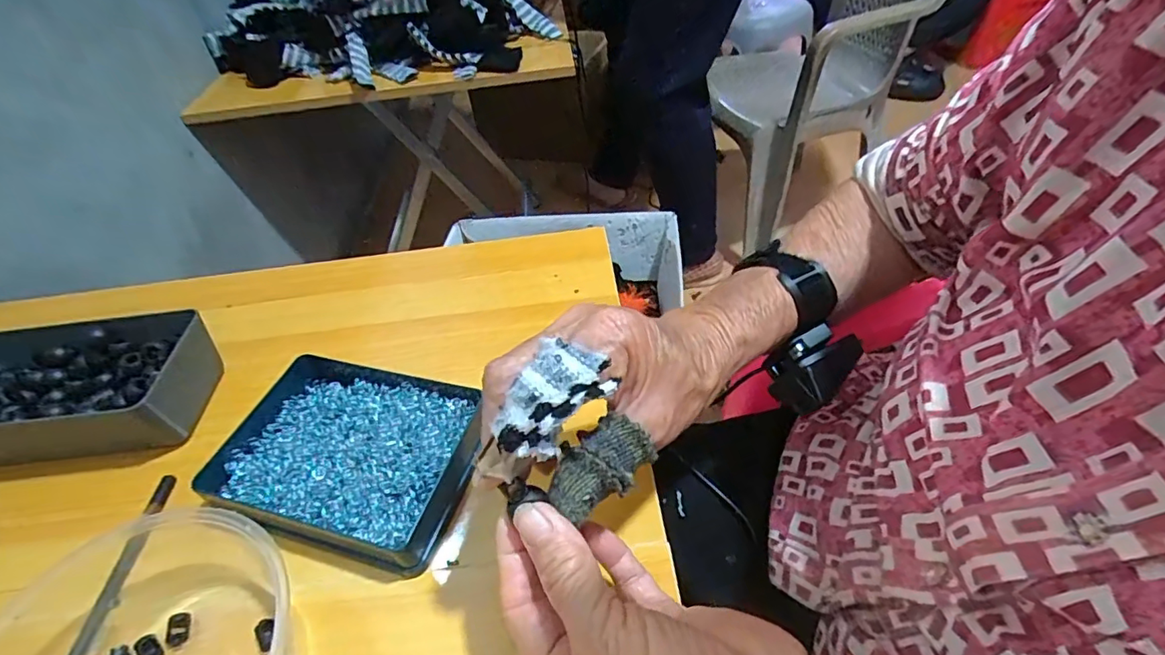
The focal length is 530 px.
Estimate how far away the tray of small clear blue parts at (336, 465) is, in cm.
33.2
